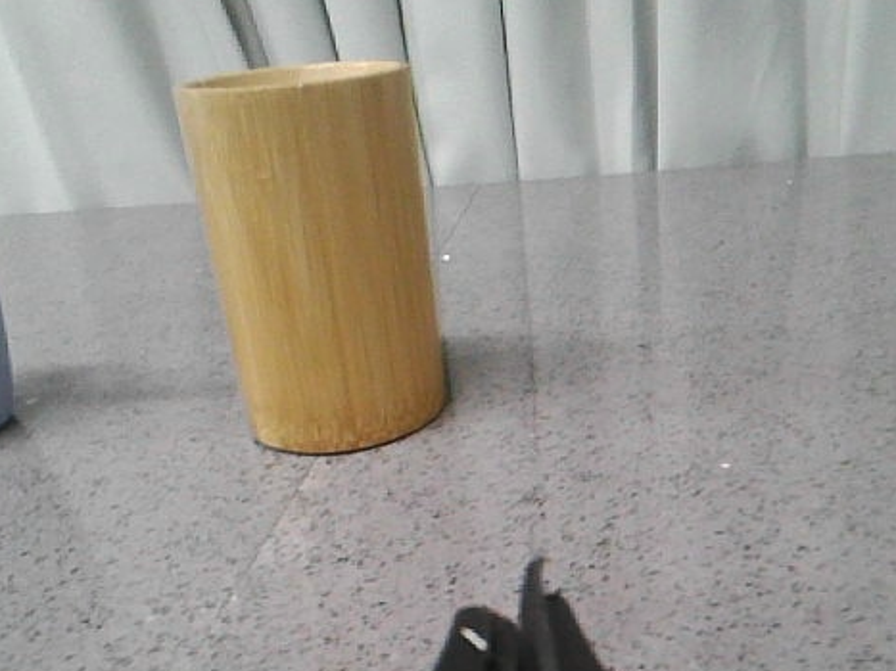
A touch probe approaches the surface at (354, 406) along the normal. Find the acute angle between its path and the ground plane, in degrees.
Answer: 1°
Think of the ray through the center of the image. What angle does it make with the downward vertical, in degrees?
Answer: 69°
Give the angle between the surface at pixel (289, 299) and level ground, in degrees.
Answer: 89°
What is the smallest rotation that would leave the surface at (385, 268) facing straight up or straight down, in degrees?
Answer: 89°
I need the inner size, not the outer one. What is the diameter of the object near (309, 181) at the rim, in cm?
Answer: 7.7 centimetres
